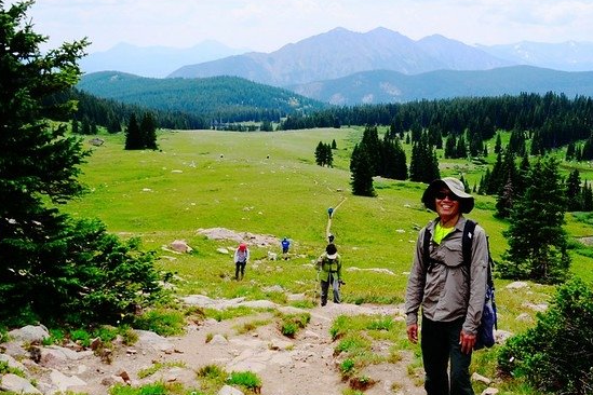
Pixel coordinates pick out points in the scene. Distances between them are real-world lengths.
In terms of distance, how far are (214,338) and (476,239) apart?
365 inches

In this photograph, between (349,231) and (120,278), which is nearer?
(120,278)

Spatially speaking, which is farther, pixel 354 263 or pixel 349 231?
pixel 349 231

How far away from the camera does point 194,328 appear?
598 inches

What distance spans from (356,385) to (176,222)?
40110 mm

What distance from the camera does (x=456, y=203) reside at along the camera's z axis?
272 inches

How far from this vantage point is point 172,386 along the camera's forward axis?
31.6 ft

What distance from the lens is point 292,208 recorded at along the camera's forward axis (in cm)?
5434

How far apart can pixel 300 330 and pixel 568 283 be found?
8194 millimetres

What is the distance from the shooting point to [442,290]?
23.2 feet

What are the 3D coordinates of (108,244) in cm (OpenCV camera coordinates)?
(-501, 128, 1392)

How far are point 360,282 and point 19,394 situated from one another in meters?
20.9

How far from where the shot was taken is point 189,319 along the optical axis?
15901mm

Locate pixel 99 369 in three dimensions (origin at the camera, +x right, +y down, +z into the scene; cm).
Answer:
(-416, 368, 1094)

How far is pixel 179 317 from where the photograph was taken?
50.8 feet

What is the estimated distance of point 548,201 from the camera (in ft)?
126

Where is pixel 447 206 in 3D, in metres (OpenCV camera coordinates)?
(2.12, 0.13, 6.91)

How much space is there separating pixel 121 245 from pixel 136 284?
46.4 inches

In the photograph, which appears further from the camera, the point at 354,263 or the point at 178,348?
the point at 354,263

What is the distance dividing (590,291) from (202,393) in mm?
7421

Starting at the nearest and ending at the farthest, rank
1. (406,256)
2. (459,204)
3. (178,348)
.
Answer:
(459,204) < (178,348) < (406,256)

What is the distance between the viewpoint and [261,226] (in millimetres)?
47718

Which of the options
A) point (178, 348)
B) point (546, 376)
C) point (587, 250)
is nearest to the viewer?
point (546, 376)
